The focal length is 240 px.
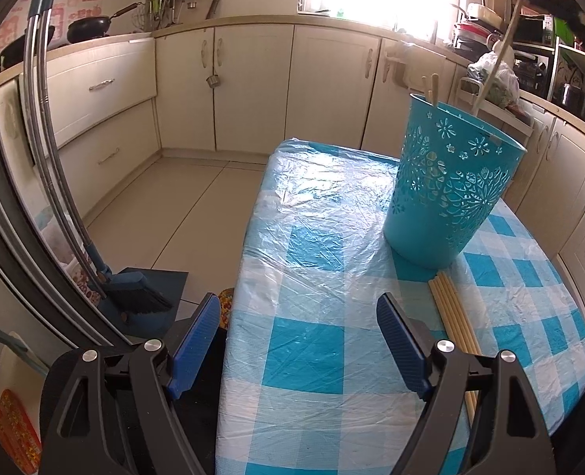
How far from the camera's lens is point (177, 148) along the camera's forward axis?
1212mm

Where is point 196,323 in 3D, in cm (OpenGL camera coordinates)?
(-4.0, -3.5, -9.0)

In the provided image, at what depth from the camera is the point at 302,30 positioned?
0.738 meters

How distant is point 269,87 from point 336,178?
85.1 centimetres

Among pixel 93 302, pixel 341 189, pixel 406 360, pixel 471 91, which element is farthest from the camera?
pixel 471 91

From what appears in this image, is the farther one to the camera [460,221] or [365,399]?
[460,221]

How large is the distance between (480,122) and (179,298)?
0.775m

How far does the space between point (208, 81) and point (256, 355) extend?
3.818 feet

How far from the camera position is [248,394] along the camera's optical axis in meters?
0.132

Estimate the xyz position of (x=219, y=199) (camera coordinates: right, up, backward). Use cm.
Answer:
(-31.8, 16.5, -101.4)

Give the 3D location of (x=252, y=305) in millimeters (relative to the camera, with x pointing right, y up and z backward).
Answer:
(-32, -54, -186)

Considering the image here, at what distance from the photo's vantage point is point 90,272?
35.5cm

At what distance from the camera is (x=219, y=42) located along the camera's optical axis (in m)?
0.793

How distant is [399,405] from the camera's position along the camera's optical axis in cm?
12.9

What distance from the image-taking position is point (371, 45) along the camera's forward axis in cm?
73.3

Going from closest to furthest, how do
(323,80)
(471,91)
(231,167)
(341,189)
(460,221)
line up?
(460,221), (341,189), (471,91), (323,80), (231,167)

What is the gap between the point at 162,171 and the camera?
1.153m

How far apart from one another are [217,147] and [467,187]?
1.252 metres

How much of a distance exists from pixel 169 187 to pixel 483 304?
3.982ft

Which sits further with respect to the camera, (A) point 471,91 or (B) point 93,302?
(A) point 471,91

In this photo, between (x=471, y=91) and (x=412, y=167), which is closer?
(x=412, y=167)

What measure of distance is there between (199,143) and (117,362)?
1322 millimetres

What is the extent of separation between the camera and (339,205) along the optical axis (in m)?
0.299
